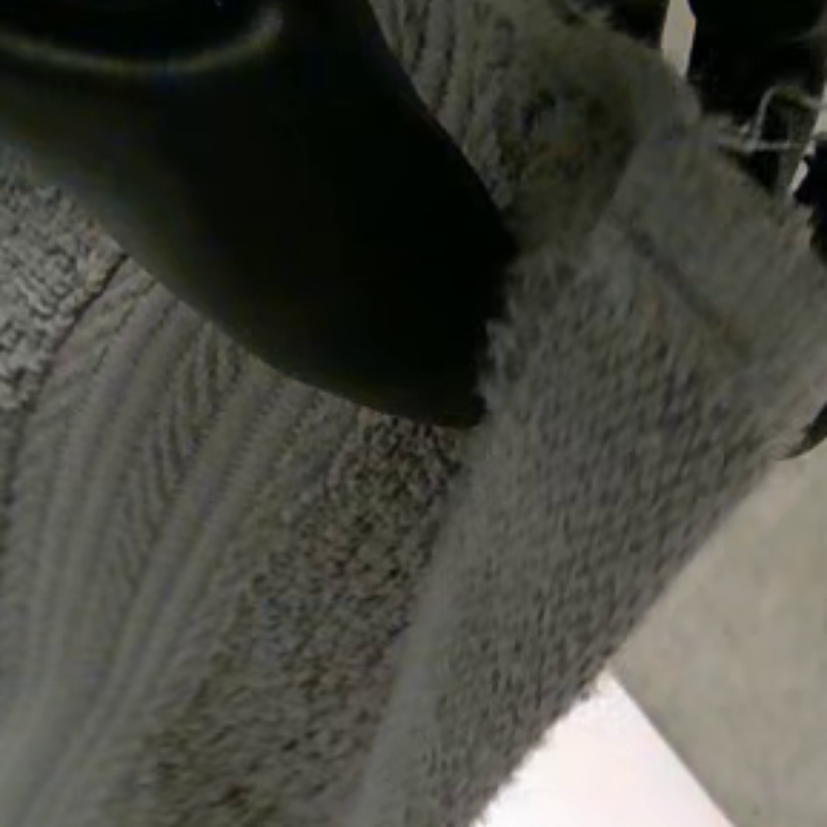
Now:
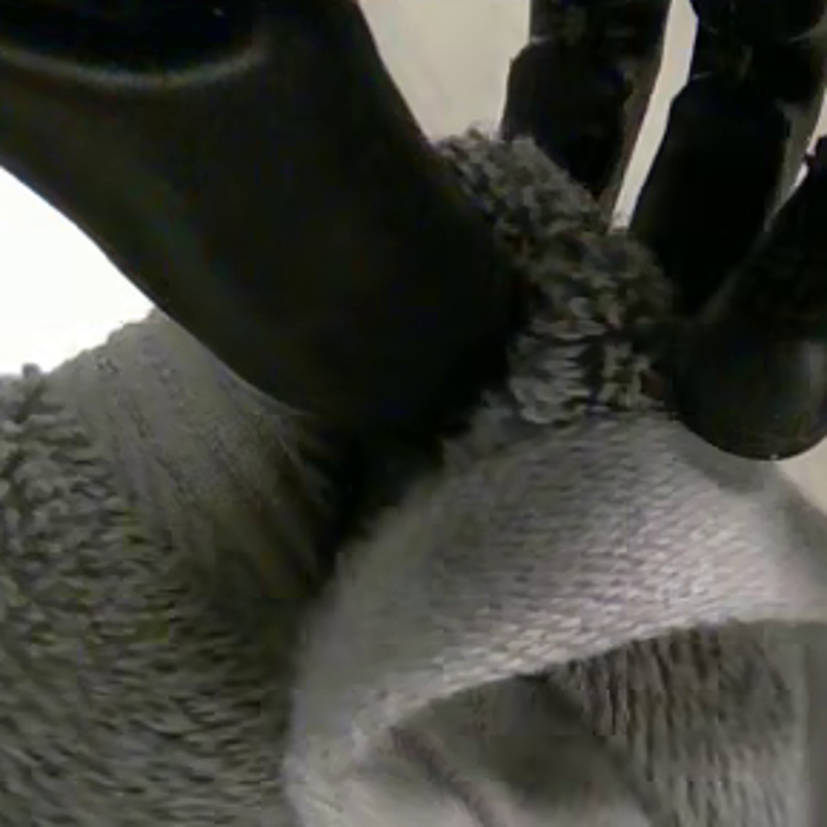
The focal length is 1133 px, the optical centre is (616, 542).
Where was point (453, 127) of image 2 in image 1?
hidden
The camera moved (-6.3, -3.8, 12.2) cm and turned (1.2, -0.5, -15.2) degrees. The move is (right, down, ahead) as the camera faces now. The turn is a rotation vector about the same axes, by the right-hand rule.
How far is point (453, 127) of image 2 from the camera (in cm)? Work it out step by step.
In image 1: hidden, so can't triangulate
Estimated depth ≈ 73.5 cm
